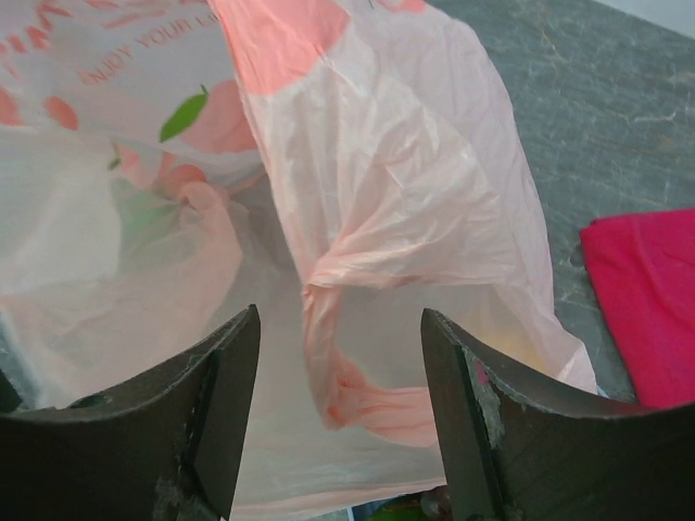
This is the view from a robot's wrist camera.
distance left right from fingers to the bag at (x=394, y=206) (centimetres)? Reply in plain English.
The side offset from the fingertips to the bag at (x=394, y=206) works out to 1.6 centimetres to the right.
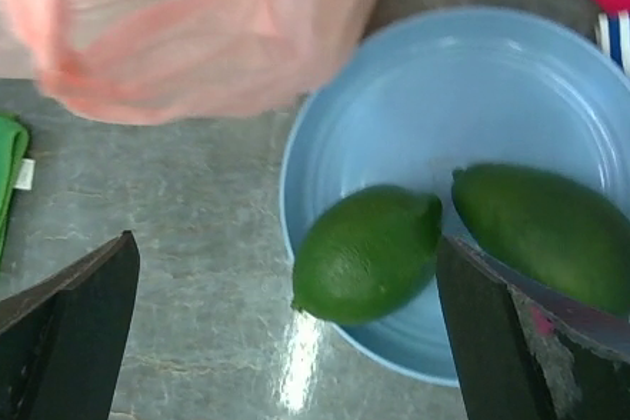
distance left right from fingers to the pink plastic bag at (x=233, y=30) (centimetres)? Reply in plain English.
The side offset from the fingertips to the pink plastic bag at (x=233, y=30) works out to 2.3 centimetres to the left.
